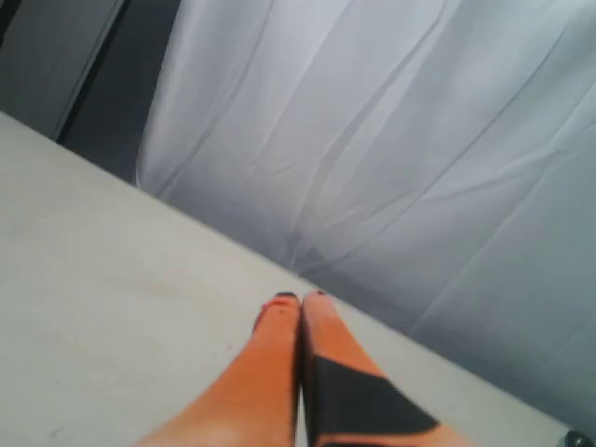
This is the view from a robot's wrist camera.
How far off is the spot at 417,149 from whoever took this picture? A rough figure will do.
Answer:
About 73 cm.
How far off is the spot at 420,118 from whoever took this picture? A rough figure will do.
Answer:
About 71 cm.
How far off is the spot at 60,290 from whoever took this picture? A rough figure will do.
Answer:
About 43 cm.
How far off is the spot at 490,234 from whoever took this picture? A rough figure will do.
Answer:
About 77 cm.
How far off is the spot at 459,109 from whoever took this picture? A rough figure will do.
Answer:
About 70 cm.
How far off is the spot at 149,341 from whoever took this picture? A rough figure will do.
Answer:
About 44 cm.
